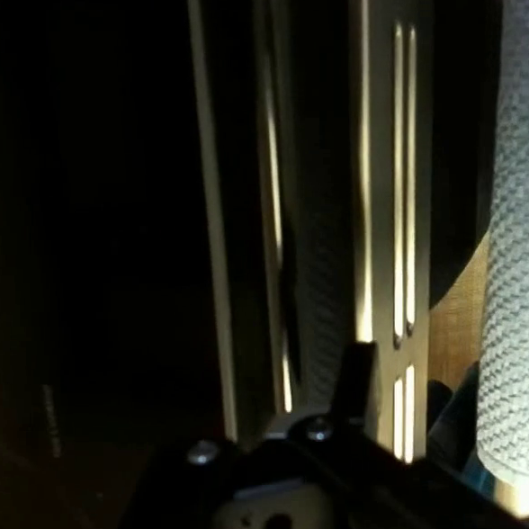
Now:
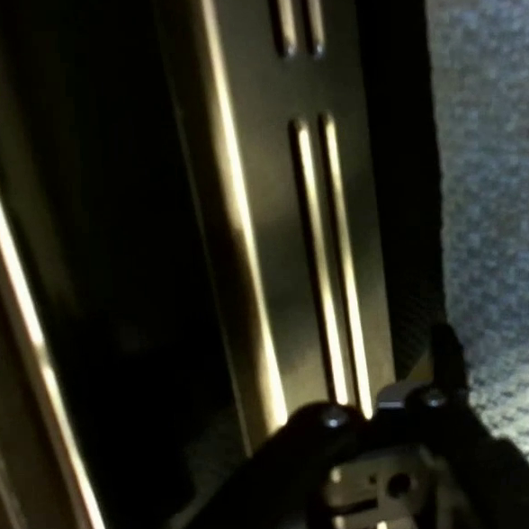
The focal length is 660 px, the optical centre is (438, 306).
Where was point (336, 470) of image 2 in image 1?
on the gripper
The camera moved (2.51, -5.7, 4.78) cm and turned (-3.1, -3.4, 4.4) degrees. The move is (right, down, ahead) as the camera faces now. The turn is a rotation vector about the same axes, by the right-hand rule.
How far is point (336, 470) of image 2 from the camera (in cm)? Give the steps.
Match in image 1: it moves with the camera, so can't triangulate
Depth by eye ≈ 10.8 cm
